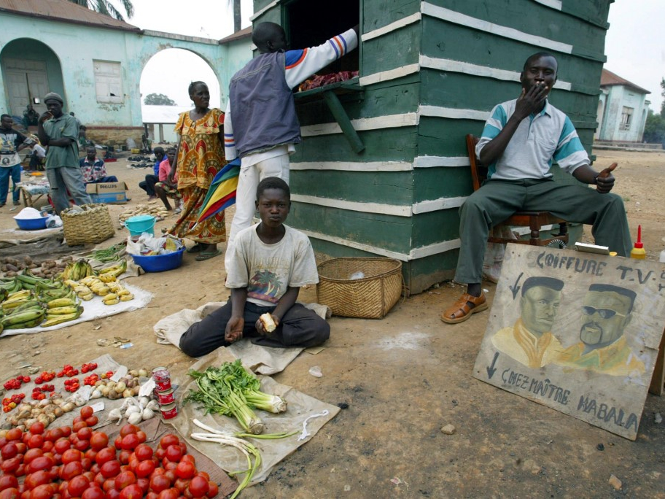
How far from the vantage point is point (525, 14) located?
391 centimetres

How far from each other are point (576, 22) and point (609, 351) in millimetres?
3822

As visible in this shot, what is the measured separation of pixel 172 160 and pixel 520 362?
7724mm

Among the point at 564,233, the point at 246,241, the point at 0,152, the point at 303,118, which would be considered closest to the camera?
the point at 246,241

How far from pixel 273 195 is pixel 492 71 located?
94.1 inches

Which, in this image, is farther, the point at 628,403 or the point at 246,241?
the point at 246,241

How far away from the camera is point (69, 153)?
6.64 meters

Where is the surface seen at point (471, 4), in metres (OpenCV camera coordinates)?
(1.13, -2.00, 3.48)

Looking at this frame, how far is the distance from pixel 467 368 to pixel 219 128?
3866mm

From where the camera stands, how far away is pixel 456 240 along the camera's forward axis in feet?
13.0

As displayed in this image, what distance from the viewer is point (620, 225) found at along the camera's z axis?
2.94 meters

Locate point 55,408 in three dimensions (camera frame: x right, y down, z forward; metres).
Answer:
(-1.51, 0.87, 2.37)

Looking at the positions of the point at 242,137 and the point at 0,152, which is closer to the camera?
the point at 242,137

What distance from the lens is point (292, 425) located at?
2181mm

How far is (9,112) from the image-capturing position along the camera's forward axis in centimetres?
1706

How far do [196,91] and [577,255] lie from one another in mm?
4279

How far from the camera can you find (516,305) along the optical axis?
2.45 metres

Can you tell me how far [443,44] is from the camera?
3361 millimetres

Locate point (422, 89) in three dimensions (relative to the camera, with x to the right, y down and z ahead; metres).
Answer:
(0.70, -1.24, 3.31)

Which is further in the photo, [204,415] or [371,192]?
[371,192]

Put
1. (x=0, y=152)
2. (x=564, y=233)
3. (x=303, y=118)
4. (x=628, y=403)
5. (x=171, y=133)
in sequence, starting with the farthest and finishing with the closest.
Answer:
(x=171, y=133) → (x=0, y=152) → (x=303, y=118) → (x=564, y=233) → (x=628, y=403)

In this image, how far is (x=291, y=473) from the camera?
1902mm

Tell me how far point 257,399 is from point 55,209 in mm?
7146
